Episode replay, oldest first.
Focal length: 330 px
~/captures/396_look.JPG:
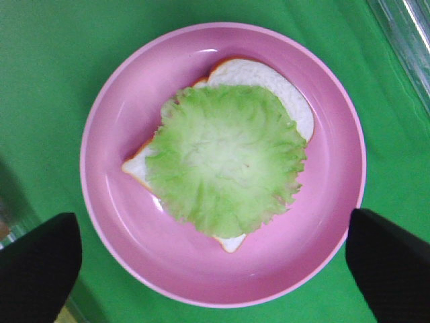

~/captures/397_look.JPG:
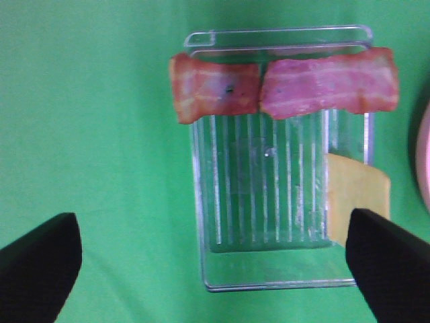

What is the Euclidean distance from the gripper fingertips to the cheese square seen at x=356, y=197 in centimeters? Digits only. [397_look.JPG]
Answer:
18.0
